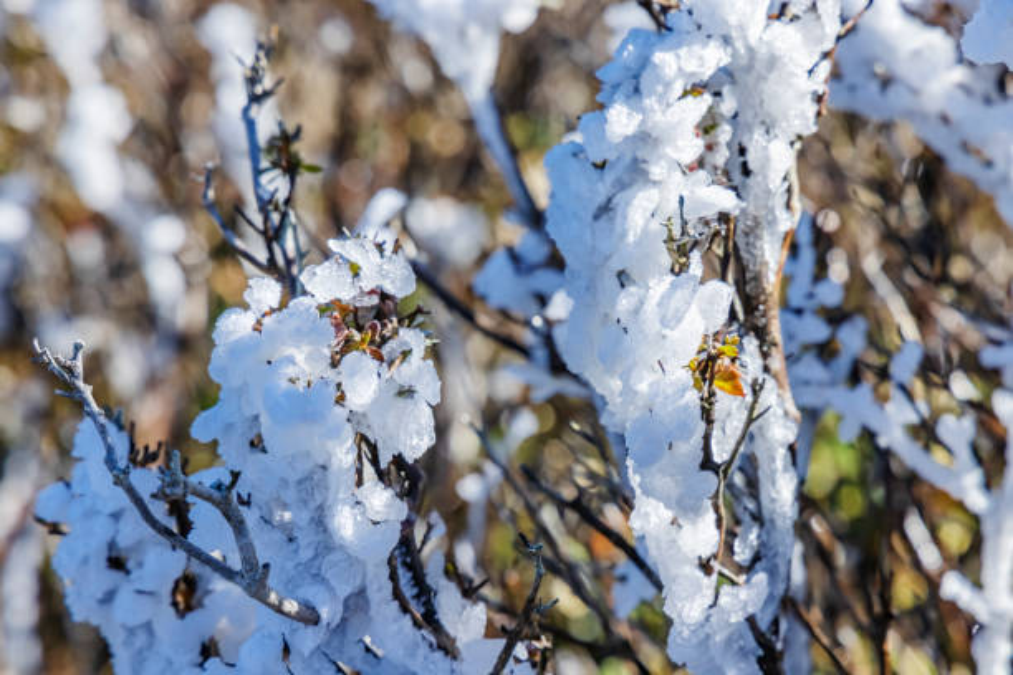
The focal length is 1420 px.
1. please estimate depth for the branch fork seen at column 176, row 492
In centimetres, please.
35.3 cm
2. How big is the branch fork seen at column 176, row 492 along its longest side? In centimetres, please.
10.0 cm
